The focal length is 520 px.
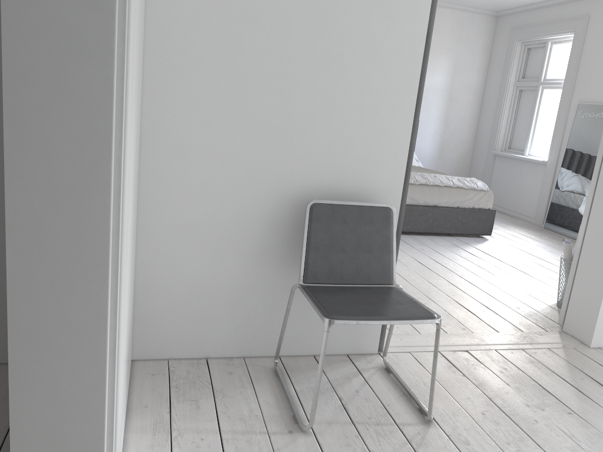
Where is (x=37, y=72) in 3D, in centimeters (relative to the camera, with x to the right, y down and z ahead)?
(-54, -31, 106)

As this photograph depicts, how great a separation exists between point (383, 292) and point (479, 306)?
1536 millimetres

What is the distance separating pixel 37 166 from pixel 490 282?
3628mm

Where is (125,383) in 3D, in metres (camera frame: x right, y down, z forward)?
(-0.59, 0.53, 1.74)

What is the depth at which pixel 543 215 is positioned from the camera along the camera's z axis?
21.6ft

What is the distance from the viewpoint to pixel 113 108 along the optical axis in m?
1.11

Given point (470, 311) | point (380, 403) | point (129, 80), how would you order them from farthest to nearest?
point (470, 311) > point (380, 403) > point (129, 80)

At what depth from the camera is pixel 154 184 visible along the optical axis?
218cm

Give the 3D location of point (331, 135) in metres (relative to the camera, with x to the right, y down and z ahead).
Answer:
(0.13, -0.39, 2.32)

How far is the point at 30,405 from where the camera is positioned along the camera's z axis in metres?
1.23

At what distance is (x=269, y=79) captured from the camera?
7.19 ft

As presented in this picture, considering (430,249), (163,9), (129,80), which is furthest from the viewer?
(430,249)

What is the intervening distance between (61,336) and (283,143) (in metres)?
1.32

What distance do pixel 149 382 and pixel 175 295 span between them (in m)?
0.38

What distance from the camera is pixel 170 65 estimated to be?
6.82 feet

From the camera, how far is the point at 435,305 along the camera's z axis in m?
3.43

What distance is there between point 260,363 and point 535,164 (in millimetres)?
5625

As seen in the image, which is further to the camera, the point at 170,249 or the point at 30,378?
the point at 170,249

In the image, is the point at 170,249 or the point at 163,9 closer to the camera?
the point at 163,9

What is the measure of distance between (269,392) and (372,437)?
1.55ft

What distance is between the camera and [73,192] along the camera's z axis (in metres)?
1.13

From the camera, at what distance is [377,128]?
2366 millimetres
